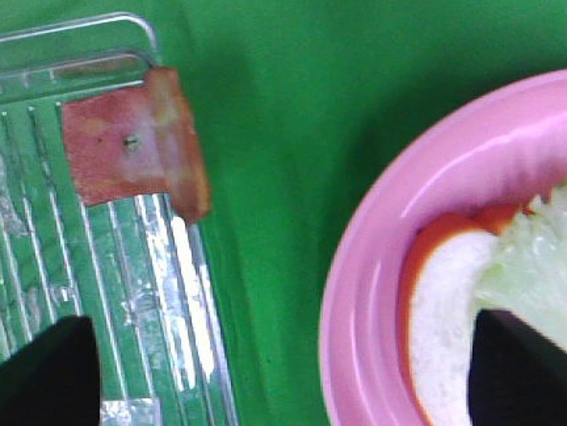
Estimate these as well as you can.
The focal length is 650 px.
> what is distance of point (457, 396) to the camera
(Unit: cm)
25.4 cm
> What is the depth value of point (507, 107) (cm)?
23.5 cm
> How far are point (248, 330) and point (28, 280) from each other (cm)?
9.3 cm
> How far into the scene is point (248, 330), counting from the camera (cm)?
27.3 cm
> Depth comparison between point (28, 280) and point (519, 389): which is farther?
point (28, 280)
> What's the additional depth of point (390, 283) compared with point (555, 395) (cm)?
17.3 cm
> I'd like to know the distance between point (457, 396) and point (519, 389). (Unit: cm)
16.1 cm
